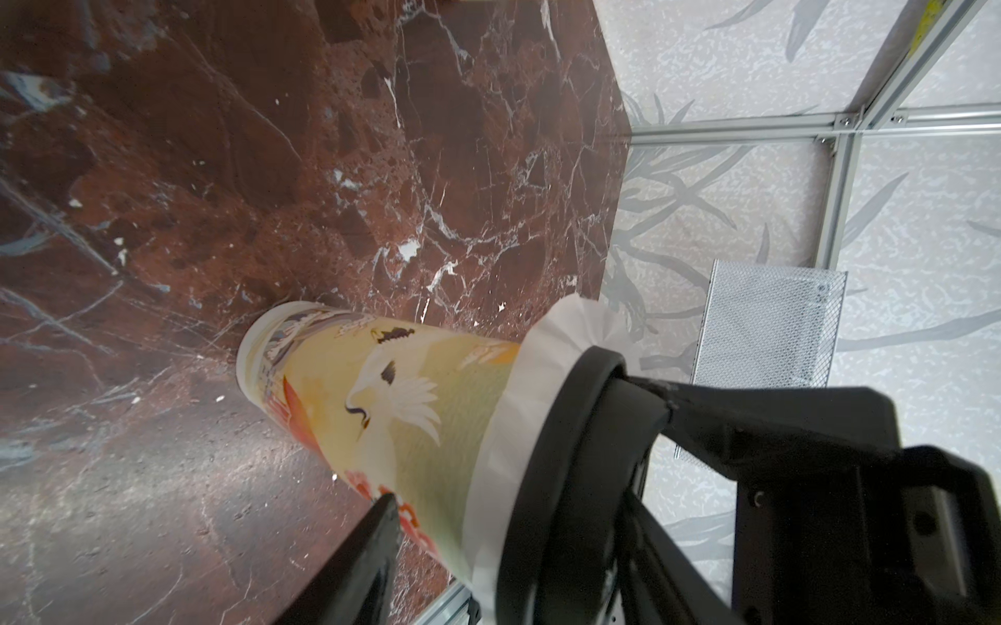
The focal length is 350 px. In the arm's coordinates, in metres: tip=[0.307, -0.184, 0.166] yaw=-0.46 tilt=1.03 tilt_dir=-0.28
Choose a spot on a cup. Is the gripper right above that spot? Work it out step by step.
Cup: at (394, 412)
Going straight down, the gripper lands at: (289, 398)
Error right in the picture ≈ -0.002 m
Error up in the picture ≈ 0.017 m (as if seen from straight overhead; perspective puts the point's pixel below the landing spot)
Picture right, in the arm's axes = (cos(yaw), sin(yaw)) = (cos(-0.46), sin(-0.46)) = (0.896, -0.444)
Picture up, in the arm's axes = (-sin(yaw), cos(yaw)) = (0.444, 0.896)
Move = error right × picture right + error up × picture up = -0.002 × (0.896, -0.444) + 0.017 × (0.444, 0.896) = (0.006, 0.016) m
Goal = tip + move = (0.307, -0.184) + (0.006, 0.016) = (0.313, -0.168) m
Distance to move = √(0.006² + 0.016²) = 0.017 m
Lined up (within 0.02 m)? 0.017 < 0.02, so yes
